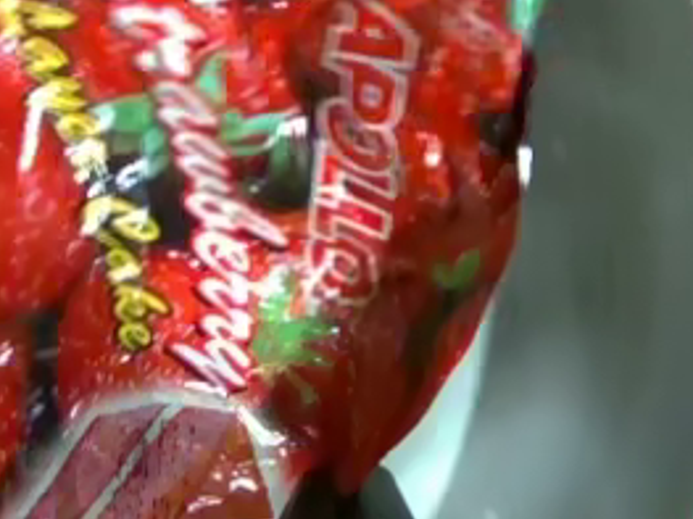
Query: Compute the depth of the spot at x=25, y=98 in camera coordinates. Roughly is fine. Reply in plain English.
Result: The z-distance from the camera to the spot at x=25, y=98 is 9 cm.
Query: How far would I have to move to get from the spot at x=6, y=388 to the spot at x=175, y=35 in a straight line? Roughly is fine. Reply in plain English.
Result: The segment joining the spot at x=6, y=388 and the spot at x=175, y=35 has a length of 4 cm.
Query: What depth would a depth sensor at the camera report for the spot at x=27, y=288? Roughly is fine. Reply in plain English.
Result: The distance between the lens and the spot at x=27, y=288 is 9 cm.
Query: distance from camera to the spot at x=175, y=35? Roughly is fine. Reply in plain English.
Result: The depth of the spot at x=175, y=35 is 9 cm.
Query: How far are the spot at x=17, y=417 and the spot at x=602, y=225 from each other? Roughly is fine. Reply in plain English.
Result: The direct distance between the spot at x=17, y=417 and the spot at x=602, y=225 works out to 7 cm.
